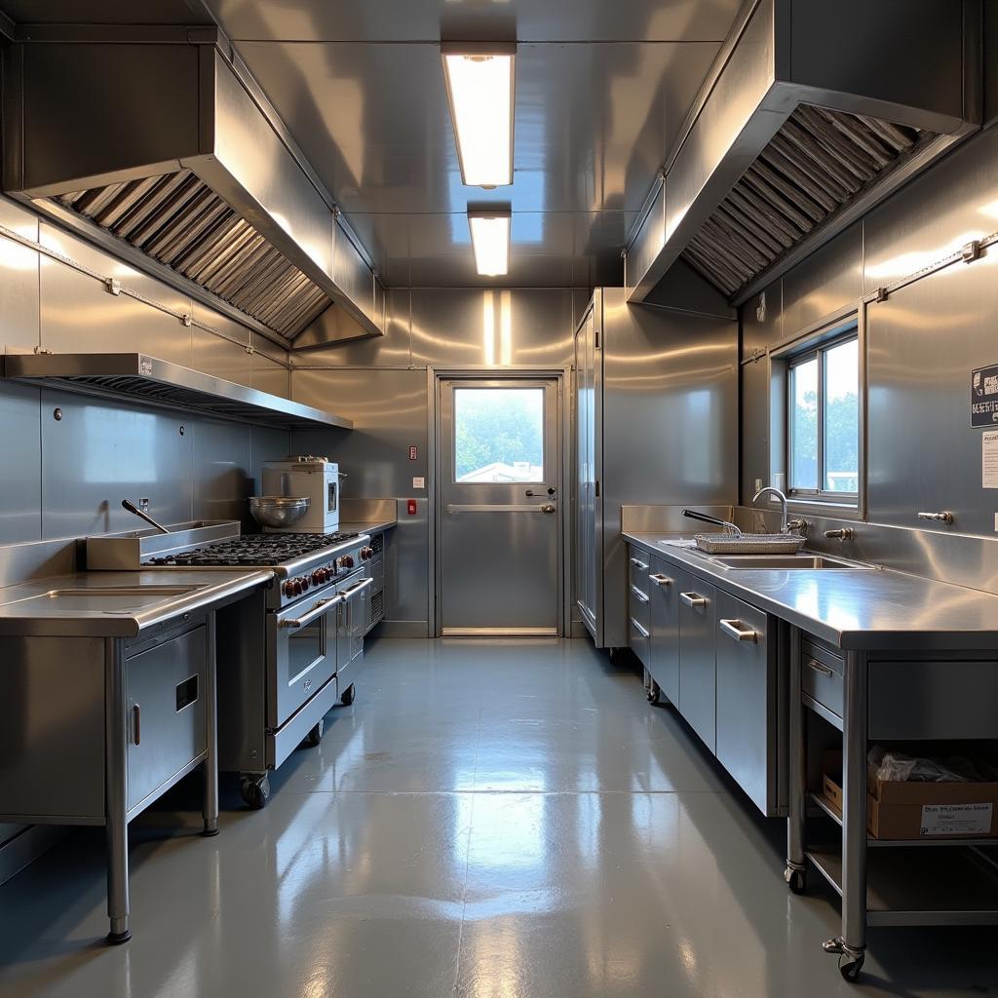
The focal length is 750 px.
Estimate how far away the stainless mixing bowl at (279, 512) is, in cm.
430.1
